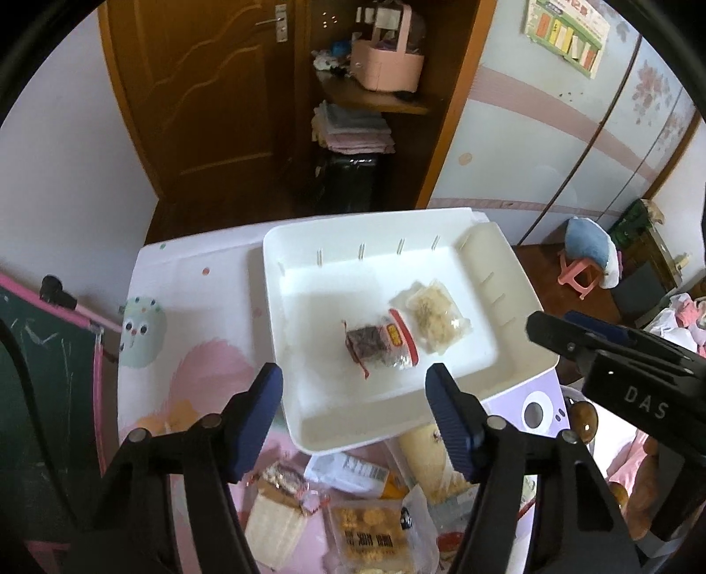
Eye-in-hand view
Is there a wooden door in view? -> Yes, there is a brown wooden door in view.
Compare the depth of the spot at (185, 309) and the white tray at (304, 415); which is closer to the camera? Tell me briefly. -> The white tray.
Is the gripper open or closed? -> The gripper is open.
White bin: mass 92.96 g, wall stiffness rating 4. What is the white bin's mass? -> The white bin's mass is 92.96 g.
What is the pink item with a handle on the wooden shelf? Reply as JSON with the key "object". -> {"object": "basket"}
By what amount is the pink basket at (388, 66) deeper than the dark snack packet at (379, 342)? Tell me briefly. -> 9.6 inches farther.
